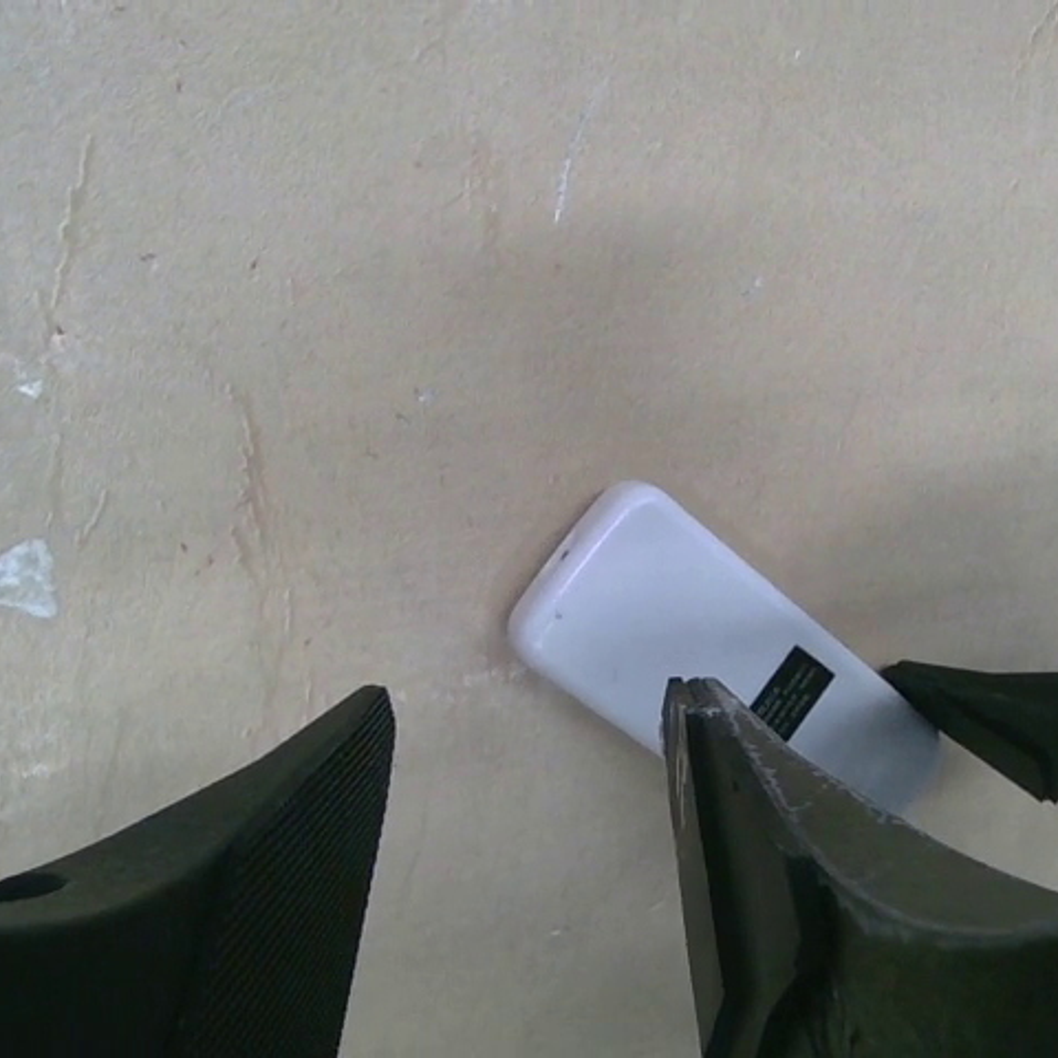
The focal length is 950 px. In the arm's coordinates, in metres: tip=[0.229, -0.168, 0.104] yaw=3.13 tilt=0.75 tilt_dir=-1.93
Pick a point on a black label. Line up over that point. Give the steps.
Black label: pixel (794, 688)
Where the gripper would land: (440, 582)
Gap right in the picture ≈ 0.092 m
Gap up in the picture ≈ -0.031 m
Picture right, in the arm's axes = (cos(yaw), sin(yaw)) = (cos(3.13), sin(3.13)) = (-1.000, 0.012)
Picture up, in the arm's axes = (-sin(yaw), cos(yaw)) = (-0.012, -1.000)
Move = gap right × picture right + gap up × picture up = 0.092 × (-1.000, 0.012) + (-0.031) × (-0.012, -1.000) = (-0.092, 0.032) m
Goal = tip + move = (0.229, -0.168) + (-0.092, 0.032) = (0.137, -0.136) m
Length of the move = √((-0.092)² + 0.032²) = 0.097 m
Lined up to begin with (within 0.02 m)? 0.097 ≥ 0.02, so no
